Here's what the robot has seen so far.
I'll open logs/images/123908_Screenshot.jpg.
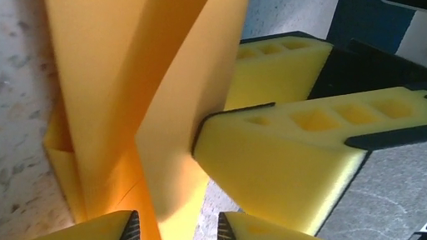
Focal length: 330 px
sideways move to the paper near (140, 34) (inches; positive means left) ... +0.4
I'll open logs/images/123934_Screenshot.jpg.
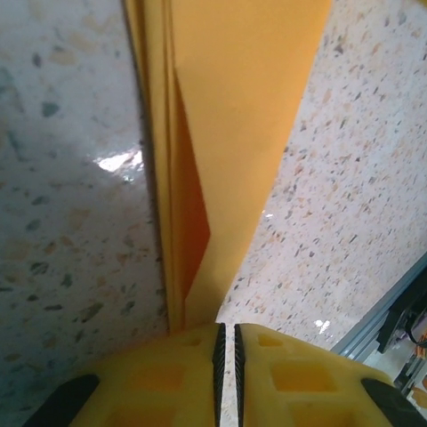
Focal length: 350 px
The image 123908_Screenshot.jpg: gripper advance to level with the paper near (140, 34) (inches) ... 0.4
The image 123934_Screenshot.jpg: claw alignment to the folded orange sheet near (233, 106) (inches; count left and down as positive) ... [+0.0, -2.4]
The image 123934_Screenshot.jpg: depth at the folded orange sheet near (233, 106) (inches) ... 2.5
